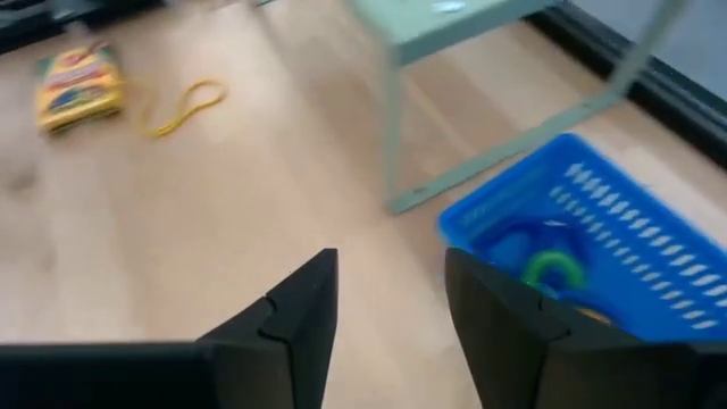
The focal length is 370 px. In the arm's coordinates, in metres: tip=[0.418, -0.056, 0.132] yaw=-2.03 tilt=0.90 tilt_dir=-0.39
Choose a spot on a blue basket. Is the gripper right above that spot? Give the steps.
Blue basket: pixel (613, 244)
Where the gripper would land: (397, 348)
Gap right in the picture ≈ 0.146 m
Gap up in the picture ≈ 0.061 m
Picture right, in the arm's axes = (cos(yaw), sin(yaw)) = (cos(-2.03), sin(-2.03)) = (-0.443, -0.896)
Picture up, in the arm's axes = (-sin(yaw), cos(yaw)) = (0.896, -0.443)
Move = gap right · picture right + gap up · picture up = 0.146 · (-0.443, -0.896) + 0.061 · (0.896, -0.443) = (-0.010, -0.158) m
Target = tip + move = (0.418, -0.056) + (-0.010, -0.158) = (0.408, -0.214) m
Distance to move = √((-0.010)² + (-0.158)²) = 0.158 m
Lined up (within 0.02 m)? 0.158 ≥ 0.02, so no
